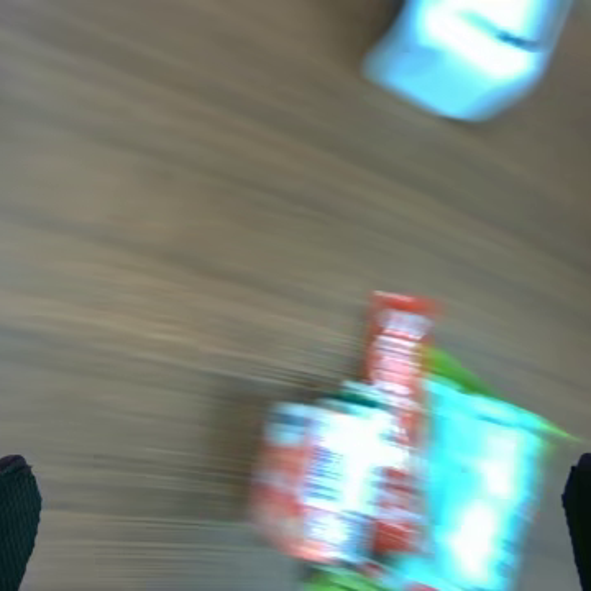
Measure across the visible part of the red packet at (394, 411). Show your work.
Physical size ≈ 15.6 cm
Edges: (388, 551), (400, 297)
Size in the image = √((400 - 388)² + (551 - 297)²) = 254 px
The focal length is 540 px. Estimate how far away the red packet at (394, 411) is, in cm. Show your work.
Distance from the camera = focal length × physical size / size in the image = 540 × 15.6 / 254 = 33.2 cm
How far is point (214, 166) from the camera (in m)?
0.306
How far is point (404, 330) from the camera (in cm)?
35.5
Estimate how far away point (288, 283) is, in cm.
32.0
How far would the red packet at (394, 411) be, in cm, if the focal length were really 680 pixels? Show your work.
Distance from the camera = focal length × physical size / size in the image = 680 × 15.6 / 254 = 41.8 cm
